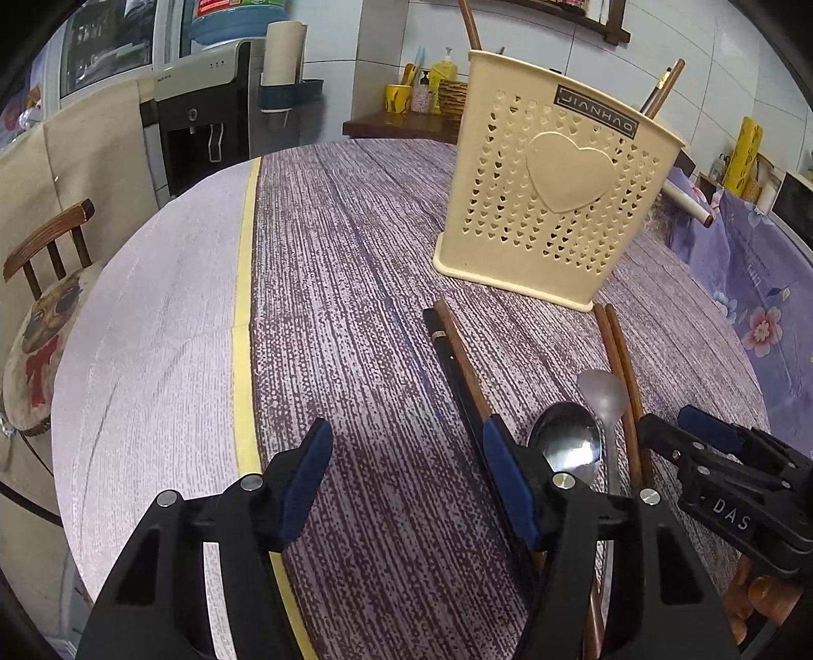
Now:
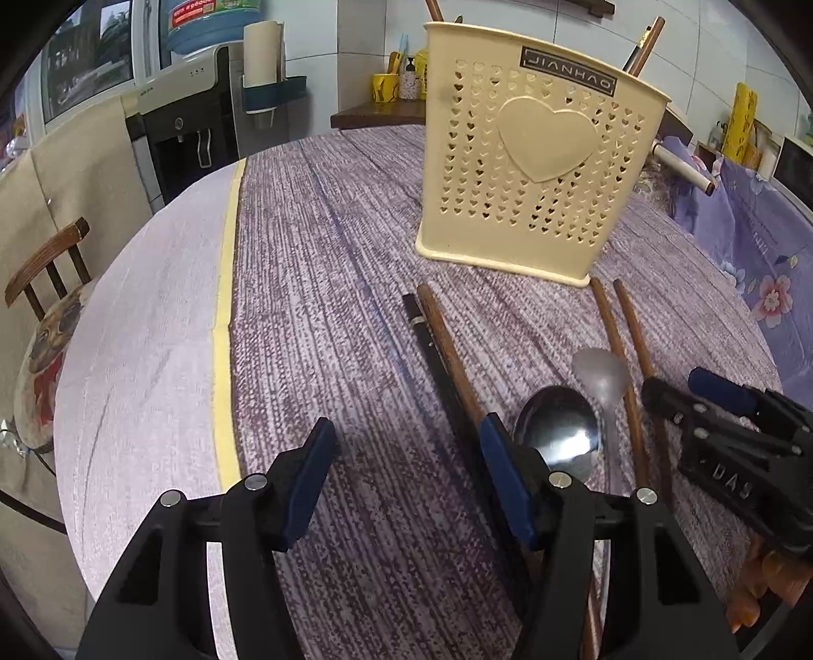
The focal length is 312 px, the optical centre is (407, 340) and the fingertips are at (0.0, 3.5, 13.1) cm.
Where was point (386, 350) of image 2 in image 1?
[408, 360]
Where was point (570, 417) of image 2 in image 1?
[575, 430]
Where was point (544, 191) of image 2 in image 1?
[561, 221]
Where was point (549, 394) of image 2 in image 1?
[556, 410]
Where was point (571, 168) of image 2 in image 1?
[588, 202]
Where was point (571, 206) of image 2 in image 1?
[584, 236]
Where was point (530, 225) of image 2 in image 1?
[544, 251]
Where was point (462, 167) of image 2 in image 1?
[487, 192]
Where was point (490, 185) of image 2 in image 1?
[512, 211]
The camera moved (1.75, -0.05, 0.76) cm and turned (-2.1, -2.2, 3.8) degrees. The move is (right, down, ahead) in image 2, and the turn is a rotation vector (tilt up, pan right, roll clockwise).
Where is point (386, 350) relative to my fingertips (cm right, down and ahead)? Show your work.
In image 1: (408, 360)
Lens distortion: small
Corrected for the turn = (408, 360) rotated by (2.1, 2.2, -3.8) degrees = (421, 348)
Shift in x = 421 - 386 = 35 px
Pixels from centre = 421 - 407 = 14 px
Depth = (focal length × move right - pixels from centre × move ahead) / shift = (312 × 1.75 - 14 × 0.76) / 35 = (546 - 10.64) / 35 = 535.36 / 35 = 15.3 cm
Right of the camera = (x - centre x) × depth / focal length = (386 - 407) × 15.3 / 312 = -1.0 cm
Down from the camera = (y - centre y) × depth / focal length = (350 - 340) × 15.3 / 312 = 0.5 cm
From the fingertips = (right, down, depth) - fingertips = (-1.0, 0.5, 15.3) - (0.0, 3.5, 13.1) = (-1.0, -3.0, 2.2) cm
Would closing now pinch that exact spot? no
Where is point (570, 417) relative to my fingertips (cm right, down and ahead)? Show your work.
In image 1: (575, 430)
Lens distortion: too large to triangulate
Depth by eye ≈ 11.2 cm
Right of the camera ≈ 6.6 cm
Down from the camera ≈ 3.1 cm
From the fingertips = (right, down, depth) - fingertips = (6.6, 3.1, 11.2) - (0.0, 3.5, 13.1) = (6.6, -0.4, -1.9) cm
Would closing now pinch that exact spot? no
